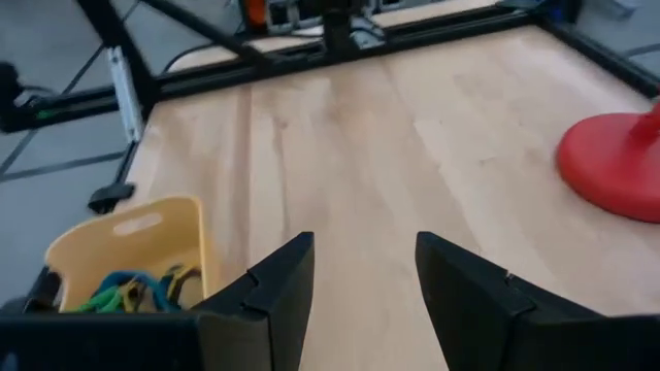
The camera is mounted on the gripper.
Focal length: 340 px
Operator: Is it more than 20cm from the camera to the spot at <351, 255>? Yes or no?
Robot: yes
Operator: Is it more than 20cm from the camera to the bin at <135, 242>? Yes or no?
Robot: yes
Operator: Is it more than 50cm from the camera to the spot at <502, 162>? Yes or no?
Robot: no
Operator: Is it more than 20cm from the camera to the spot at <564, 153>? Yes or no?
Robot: yes
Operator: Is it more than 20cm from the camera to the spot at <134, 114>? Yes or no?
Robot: yes
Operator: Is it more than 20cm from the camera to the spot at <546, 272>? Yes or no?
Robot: yes
